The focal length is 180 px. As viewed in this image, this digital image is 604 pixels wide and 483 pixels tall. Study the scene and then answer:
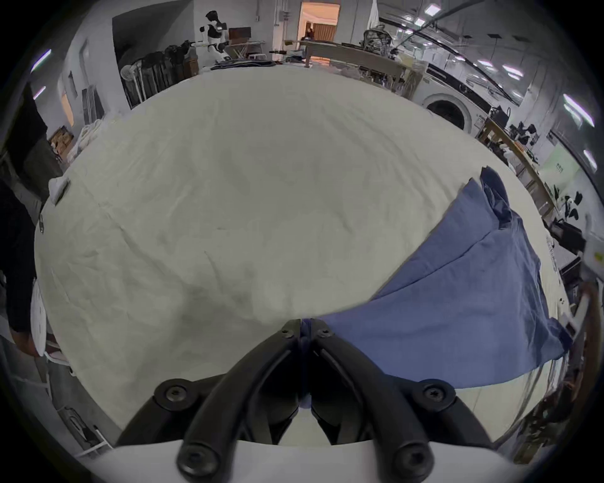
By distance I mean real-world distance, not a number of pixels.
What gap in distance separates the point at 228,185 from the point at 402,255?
0.622ft

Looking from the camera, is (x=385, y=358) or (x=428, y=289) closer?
(x=385, y=358)

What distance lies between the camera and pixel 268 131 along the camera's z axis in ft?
0.735

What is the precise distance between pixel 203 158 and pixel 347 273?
0.212 metres

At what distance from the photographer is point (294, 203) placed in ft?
0.552

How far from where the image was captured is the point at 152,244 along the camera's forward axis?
13.2 centimetres

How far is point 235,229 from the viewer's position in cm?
14.9

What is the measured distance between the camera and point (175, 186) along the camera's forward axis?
0.536 ft

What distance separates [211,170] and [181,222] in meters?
0.073

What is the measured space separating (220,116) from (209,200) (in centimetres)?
20.2

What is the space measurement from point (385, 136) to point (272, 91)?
27.6cm

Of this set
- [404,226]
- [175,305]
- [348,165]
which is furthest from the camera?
[348,165]

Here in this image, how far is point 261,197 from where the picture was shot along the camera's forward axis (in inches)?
6.59

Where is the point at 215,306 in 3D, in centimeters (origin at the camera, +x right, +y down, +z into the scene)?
(-6.6, 4.9, 12.1)

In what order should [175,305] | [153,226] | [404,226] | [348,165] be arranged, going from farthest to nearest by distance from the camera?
1. [348,165]
2. [404,226]
3. [153,226]
4. [175,305]

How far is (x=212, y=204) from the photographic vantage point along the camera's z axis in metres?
0.158

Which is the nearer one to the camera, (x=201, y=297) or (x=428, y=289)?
(x=201, y=297)

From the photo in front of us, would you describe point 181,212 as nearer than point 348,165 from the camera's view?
Yes

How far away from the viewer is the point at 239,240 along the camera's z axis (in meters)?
0.145

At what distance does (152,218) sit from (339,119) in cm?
32.4

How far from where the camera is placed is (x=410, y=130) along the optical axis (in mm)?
313

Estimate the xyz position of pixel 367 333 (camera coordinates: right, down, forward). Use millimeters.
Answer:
(56, 78, 135)

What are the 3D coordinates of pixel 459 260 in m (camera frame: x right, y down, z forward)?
(0.208, 0.024, 0.177)
